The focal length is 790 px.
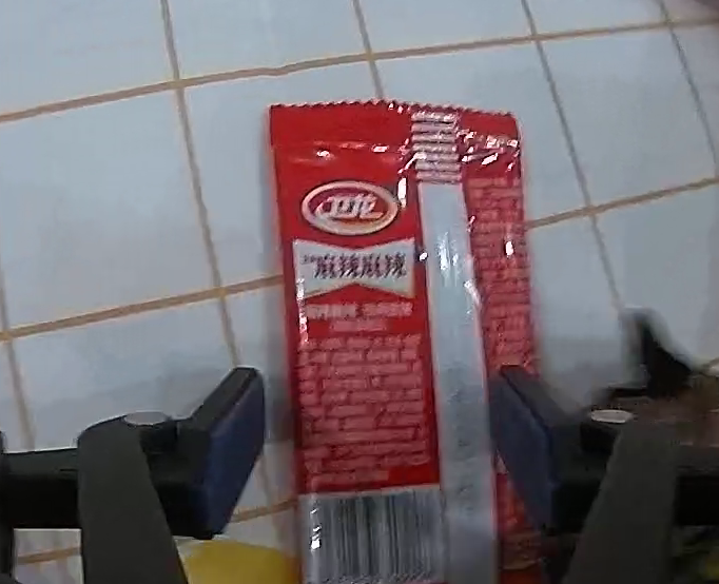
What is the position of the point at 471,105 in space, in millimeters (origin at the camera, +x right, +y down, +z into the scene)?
(28, -46, 191)

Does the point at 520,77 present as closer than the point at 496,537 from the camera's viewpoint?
No

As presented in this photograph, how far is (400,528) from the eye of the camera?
0.164 meters

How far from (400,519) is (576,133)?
107 millimetres

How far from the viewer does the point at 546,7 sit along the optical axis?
20.1 cm

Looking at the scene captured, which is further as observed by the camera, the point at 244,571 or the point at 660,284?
the point at 660,284

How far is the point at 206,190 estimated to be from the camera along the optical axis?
0.173m

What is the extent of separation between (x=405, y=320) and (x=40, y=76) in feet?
0.329

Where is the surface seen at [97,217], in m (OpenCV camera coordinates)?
(-0.058, -0.015, 0.167)

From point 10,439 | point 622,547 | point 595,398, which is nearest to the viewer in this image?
point 622,547

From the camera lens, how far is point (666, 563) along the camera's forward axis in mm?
70

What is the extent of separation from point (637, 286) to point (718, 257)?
0.030 meters

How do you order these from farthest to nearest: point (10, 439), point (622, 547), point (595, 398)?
1. point (595, 398)
2. point (10, 439)
3. point (622, 547)

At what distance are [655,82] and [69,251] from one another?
0.528ft

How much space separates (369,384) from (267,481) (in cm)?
3.1

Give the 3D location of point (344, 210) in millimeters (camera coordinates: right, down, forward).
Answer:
(-3, -18, 170)

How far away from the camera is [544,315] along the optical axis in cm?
18.8

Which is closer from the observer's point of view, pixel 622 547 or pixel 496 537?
pixel 622 547

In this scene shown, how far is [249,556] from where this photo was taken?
0.165 meters

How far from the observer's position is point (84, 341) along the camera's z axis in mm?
163

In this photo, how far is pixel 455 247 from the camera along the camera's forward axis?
0.175m

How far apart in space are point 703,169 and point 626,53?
4.0 cm

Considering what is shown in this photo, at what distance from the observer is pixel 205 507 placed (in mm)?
103
